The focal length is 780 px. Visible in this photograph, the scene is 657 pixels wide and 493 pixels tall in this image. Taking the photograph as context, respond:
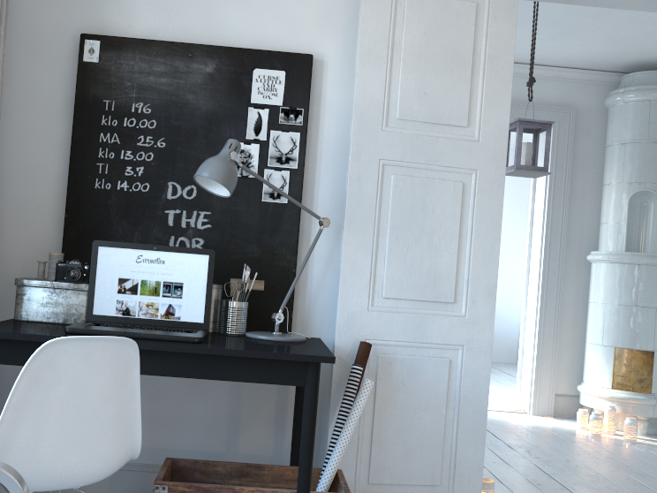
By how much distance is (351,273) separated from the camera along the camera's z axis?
10.2 feet

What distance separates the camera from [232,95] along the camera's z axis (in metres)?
3.19

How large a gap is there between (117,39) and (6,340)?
1354 mm

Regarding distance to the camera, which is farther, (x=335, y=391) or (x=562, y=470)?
(x=562, y=470)

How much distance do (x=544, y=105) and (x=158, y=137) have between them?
13.6 ft

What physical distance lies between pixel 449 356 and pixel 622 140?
363 cm

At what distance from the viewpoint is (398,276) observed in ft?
10.3

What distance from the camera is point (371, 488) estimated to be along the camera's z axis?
3.11 meters

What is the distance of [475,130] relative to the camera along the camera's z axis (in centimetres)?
324

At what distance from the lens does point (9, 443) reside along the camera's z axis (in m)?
1.86

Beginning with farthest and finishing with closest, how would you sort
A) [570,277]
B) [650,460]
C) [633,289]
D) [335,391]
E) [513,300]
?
1. [513,300]
2. [570,277]
3. [633,289]
4. [650,460]
5. [335,391]

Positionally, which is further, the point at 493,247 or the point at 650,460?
the point at 650,460

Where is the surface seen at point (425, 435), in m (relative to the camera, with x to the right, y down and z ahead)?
(0.39, 0.76, 3.16)

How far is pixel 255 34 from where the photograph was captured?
326cm

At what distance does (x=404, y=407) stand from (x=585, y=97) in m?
4.25

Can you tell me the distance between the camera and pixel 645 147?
5.99 metres

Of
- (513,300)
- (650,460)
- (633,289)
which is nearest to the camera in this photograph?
(650,460)

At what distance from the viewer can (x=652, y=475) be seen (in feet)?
15.1

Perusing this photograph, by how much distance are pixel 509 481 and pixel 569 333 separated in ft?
8.41

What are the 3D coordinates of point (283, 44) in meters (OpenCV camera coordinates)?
(-0.19, -0.84, 3.27)

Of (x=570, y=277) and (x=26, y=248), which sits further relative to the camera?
(x=570, y=277)

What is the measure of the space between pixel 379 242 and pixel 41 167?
1416 millimetres

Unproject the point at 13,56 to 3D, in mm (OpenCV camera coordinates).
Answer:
(-1293, -782, 3170)
